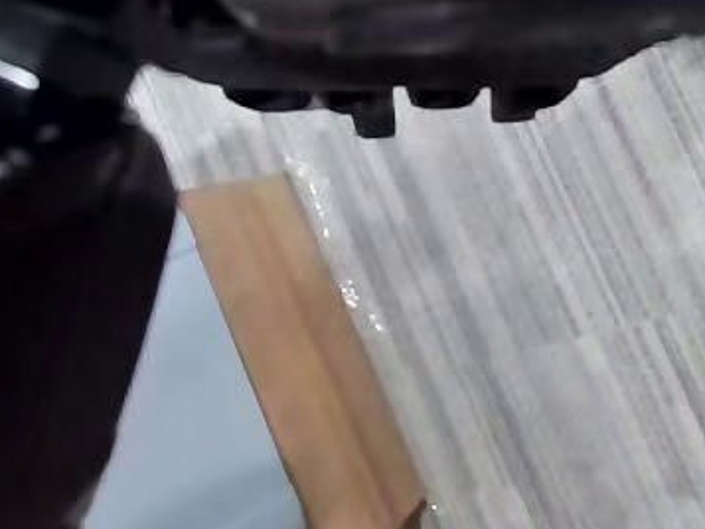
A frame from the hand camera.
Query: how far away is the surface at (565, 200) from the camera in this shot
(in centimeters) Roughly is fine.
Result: ~67 cm
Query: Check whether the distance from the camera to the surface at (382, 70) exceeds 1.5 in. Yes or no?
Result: yes
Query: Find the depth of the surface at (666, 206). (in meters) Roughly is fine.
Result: ~0.61 m
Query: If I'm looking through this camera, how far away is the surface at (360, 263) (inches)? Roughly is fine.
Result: ~34 in
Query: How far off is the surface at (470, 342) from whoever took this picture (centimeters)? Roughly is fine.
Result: ~80 cm
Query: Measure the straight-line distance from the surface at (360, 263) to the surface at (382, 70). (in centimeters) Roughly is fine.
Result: ~80 cm
